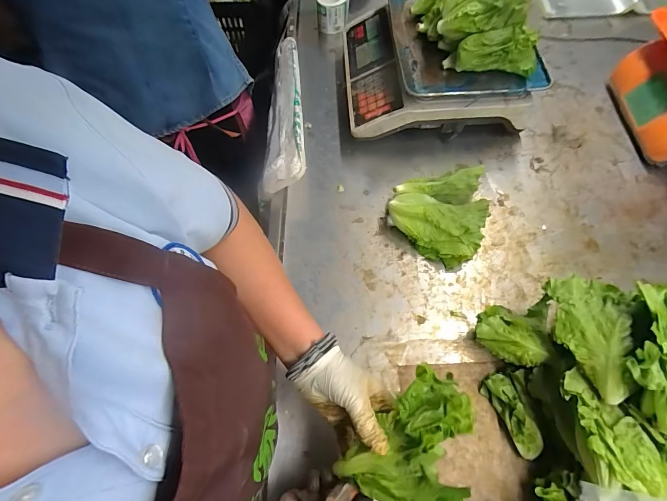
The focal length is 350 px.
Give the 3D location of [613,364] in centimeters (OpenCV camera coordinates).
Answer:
(28.3, 11.5, 35.5)

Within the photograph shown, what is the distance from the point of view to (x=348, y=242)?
581mm

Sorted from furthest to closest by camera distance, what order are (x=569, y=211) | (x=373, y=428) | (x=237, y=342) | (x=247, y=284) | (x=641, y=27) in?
(x=641, y=27) > (x=569, y=211) > (x=247, y=284) > (x=373, y=428) > (x=237, y=342)

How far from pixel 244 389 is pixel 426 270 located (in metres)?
0.372

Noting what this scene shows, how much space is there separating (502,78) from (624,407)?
0.500 meters

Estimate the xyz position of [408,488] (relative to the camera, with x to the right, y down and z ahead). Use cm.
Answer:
(6.8, 21.5, 31.8)

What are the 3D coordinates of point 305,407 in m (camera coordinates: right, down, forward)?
(-0.037, 0.209, 0.468)

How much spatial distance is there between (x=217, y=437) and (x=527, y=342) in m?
0.381

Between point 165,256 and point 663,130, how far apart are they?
78.4 centimetres

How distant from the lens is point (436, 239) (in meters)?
0.543

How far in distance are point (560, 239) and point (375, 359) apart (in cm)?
35.5

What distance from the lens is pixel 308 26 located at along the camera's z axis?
825 millimetres

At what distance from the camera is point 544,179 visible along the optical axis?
0.617 m

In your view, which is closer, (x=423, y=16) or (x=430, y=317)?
(x=430, y=317)

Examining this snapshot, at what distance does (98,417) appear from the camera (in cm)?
17.4

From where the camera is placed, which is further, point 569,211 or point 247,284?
point 569,211

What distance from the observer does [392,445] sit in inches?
13.21

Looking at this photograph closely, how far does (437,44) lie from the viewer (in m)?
0.616

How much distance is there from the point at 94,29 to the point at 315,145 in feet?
1.295

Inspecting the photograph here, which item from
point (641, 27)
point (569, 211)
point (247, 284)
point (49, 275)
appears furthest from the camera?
point (641, 27)

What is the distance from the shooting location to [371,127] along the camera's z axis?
2.022 ft

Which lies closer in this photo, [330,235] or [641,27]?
[330,235]

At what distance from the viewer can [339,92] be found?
0.722m
